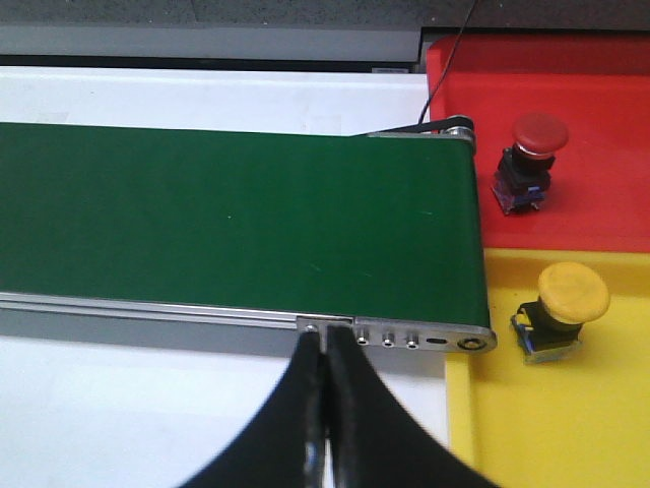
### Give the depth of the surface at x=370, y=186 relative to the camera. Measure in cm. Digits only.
34.5

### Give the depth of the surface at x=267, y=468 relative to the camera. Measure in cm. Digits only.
6.4

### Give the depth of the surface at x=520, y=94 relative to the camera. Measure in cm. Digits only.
49.5

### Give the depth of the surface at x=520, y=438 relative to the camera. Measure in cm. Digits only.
30.8

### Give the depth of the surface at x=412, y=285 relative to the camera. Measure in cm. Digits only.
29.9

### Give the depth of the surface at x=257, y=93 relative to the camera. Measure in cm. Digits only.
52.0

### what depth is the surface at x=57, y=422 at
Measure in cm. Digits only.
33.2

